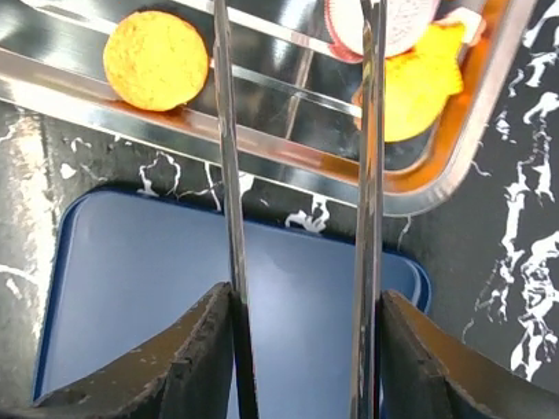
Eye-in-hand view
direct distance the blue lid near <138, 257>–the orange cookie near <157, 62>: 9.4 centimetres
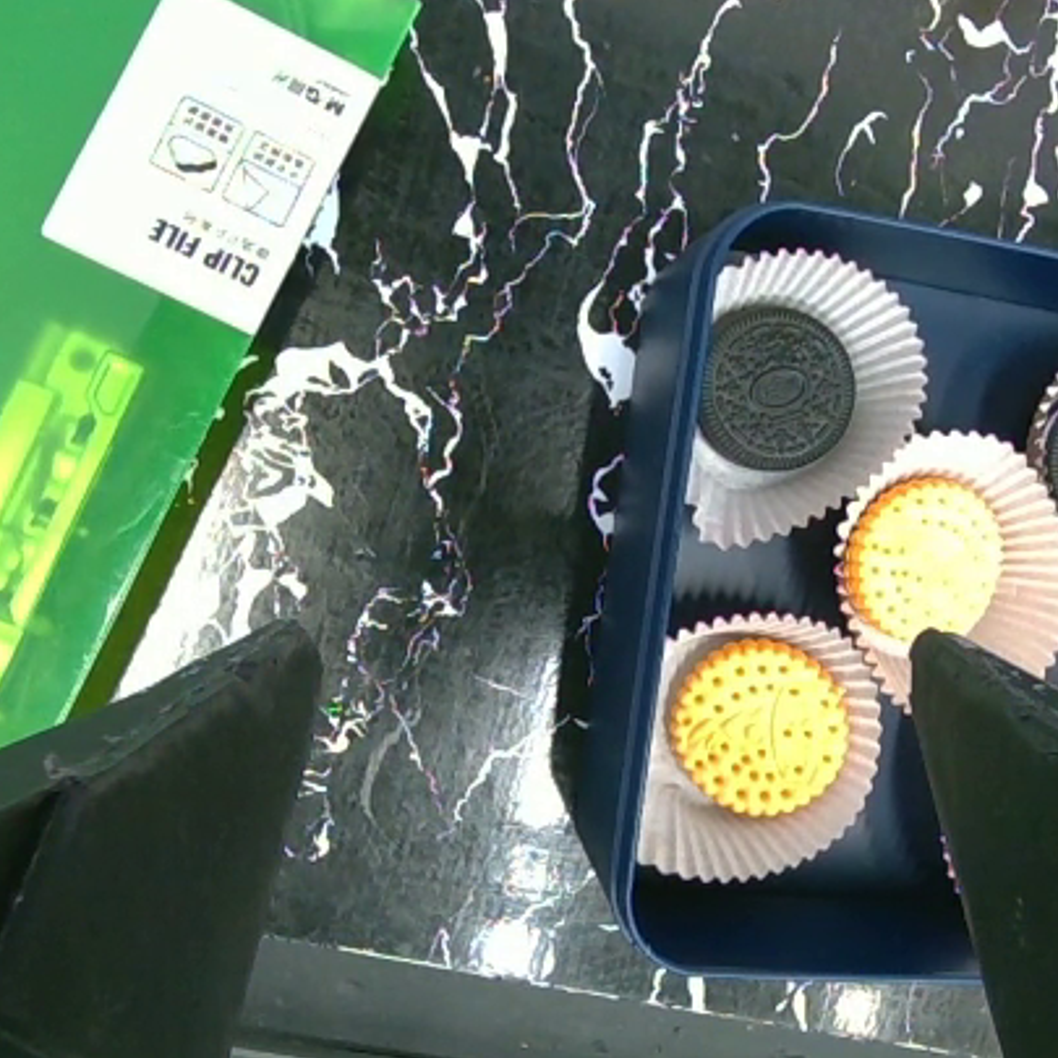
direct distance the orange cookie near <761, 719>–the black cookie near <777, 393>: 9.0 centimetres
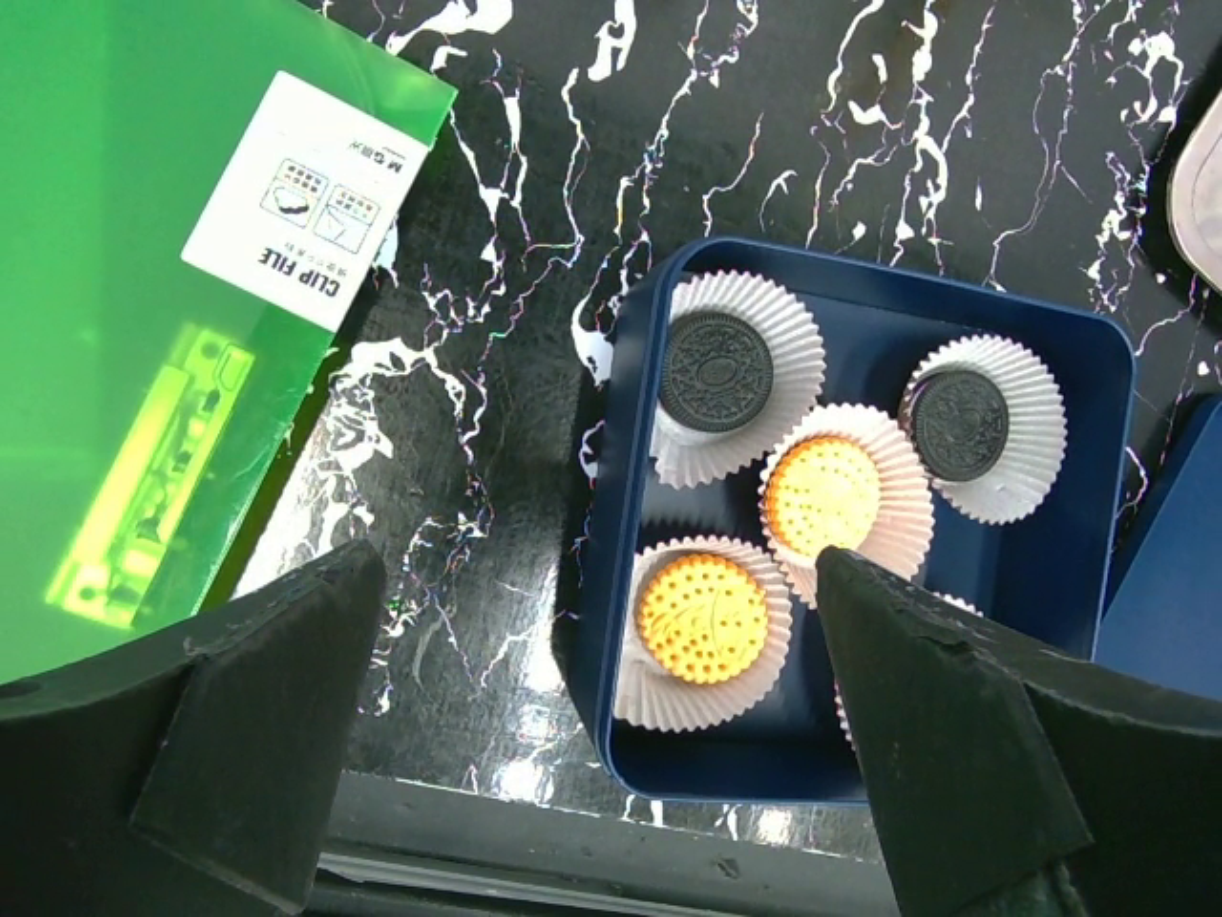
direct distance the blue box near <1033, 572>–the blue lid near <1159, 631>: 10.4 centimetres
